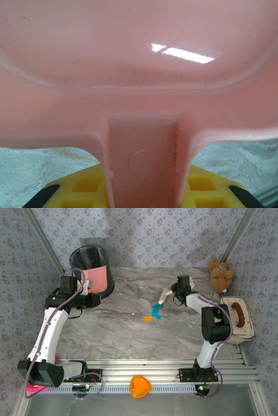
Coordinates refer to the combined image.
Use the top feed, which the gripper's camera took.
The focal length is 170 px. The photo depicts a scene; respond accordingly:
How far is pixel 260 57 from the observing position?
0.07 meters

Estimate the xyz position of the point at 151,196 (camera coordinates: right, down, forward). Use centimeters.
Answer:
(0.4, 3.4, 6.3)

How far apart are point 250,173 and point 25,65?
59.8 centimetres

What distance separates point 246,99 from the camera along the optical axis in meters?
0.06

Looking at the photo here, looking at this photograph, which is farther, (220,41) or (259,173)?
(259,173)

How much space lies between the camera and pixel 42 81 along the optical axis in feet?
0.24

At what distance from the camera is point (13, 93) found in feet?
0.21

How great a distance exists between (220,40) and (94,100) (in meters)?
0.06

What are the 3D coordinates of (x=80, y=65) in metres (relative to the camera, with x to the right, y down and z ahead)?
(-0.026, -0.017, 0.073)

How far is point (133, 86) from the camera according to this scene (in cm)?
7.5

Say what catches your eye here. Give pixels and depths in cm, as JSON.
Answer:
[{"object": "dustpan", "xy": [139, 57], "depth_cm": 7.3}]

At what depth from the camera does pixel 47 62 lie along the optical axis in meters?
0.07

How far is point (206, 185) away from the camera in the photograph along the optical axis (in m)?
0.07

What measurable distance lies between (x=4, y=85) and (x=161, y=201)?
0.07 m

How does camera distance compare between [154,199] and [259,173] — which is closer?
[154,199]

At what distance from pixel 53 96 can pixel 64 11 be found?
0.03 m

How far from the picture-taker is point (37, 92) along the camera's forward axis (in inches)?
2.63
